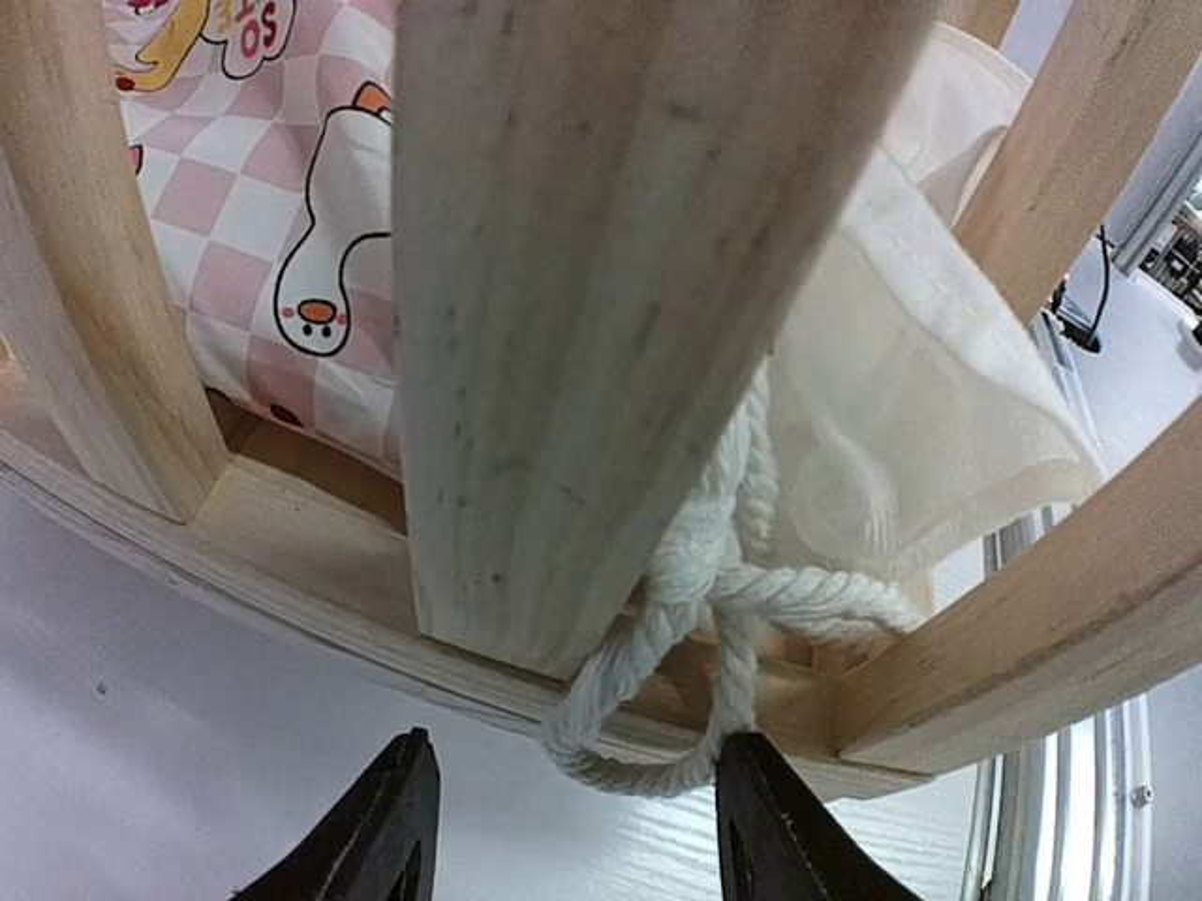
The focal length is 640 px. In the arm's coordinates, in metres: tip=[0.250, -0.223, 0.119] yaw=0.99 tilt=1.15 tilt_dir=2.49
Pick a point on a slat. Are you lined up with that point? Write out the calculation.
Slat: at (94, 333)
Spot straight below the gripper: (579, 772)
Offset right in the picture ≈ -0.070 m
Offset up in the picture ≈ 0.030 m
Picture right, in the arm's axes = (cos(yaw), sin(yaw)) = (cos(0.99), sin(0.99)) = (0.549, 0.836)
Picture up, in the arm's axes = (-sin(yaw), cos(yaw)) = (-0.836, 0.549)
Move = offset right × picture right + offset up × picture up = -0.070 × (0.549, 0.836) + 0.030 × (-0.836, 0.549) = (-0.064, -0.042) m
New position = tip + move = (0.250, -0.223) + (-0.064, -0.042) = (0.186, -0.265) m
Distance to move = √((-0.064)² + (-0.042)²) = 0.077 m
Lined up (within 0.02 m)? 0.077 ≥ 0.02, so no
